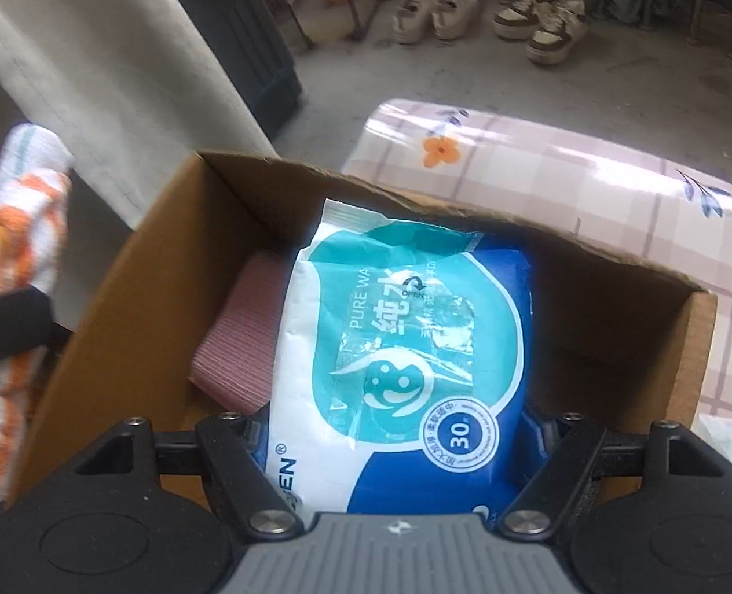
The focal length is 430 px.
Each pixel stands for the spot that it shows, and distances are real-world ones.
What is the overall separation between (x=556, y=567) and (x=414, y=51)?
50.42 inches

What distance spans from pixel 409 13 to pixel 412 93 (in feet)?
1.03

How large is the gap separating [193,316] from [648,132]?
0.96 meters

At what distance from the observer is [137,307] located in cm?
25.2

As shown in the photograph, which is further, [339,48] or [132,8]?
[339,48]

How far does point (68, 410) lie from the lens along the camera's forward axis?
0.712 feet

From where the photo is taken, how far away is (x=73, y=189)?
1.941 feet

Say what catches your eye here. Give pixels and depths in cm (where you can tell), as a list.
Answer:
- blue-and-teal wet-wipe pack [399,357]
- brown cardboard box [105,309]: 23.1 cm

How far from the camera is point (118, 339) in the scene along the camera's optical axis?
24.4 centimetres

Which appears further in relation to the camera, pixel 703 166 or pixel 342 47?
pixel 342 47

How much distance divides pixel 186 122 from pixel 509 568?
2.512 ft

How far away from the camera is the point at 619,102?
0.82 metres

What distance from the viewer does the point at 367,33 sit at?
47.02 inches

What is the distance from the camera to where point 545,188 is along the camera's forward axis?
1.014 ft

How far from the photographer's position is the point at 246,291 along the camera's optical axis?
31.2 centimetres

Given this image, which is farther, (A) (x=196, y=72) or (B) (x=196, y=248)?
(A) (x=196, y=72)

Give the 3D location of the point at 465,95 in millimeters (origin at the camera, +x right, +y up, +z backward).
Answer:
(236, 497, -961)

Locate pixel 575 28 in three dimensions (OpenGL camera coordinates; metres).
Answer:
(0.510, 0.681, -0.840)
